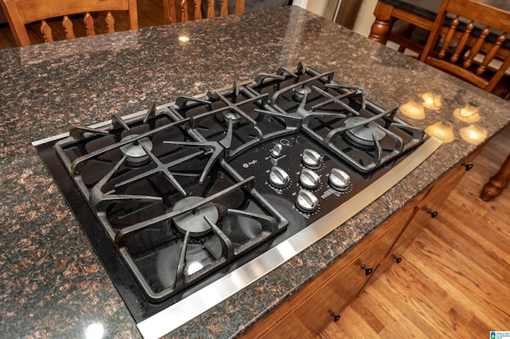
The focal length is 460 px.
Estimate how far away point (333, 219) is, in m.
1.021
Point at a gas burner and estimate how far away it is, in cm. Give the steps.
Pixel: (213, 185)
Endpoints: (82, 224), (423, 131)
Apparent size = √((423 - 82)² + (224 - 131)²) = 353 px
Real size ≈ 80.6 cm
Distance from the camera = focal length · real size / apparent size = 460 · 80.6 / 353 = 105.0 cm
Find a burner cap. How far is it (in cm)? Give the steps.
Pixel: (195, 216)
Endpoints: (174, 217), (218, 217)
Apparent size = 218 - 174 = 44 px
Real size ≈ 8.9 cm
Distance from the camera = focal length · real size / apparent size = 460 · 8.9 / 44 = 93.0 cm
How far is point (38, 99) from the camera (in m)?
1.190
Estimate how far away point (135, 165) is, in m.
1.041
